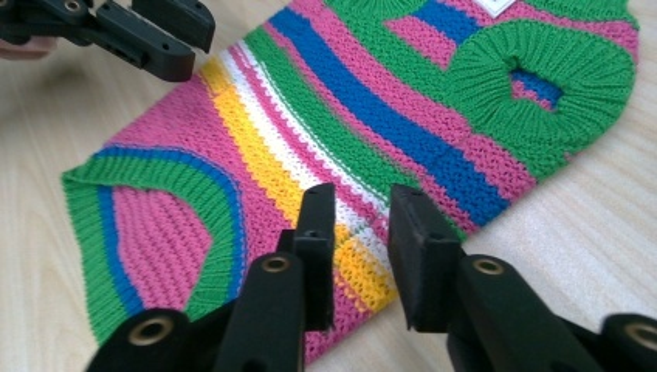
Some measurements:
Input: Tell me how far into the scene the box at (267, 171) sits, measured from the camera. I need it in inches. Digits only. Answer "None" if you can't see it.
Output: None
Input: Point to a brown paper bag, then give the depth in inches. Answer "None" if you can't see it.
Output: None
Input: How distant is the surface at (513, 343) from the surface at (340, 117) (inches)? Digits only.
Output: 4.6
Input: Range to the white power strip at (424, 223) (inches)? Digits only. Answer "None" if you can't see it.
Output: None
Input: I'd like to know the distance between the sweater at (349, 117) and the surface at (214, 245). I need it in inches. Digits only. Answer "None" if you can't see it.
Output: 3.2
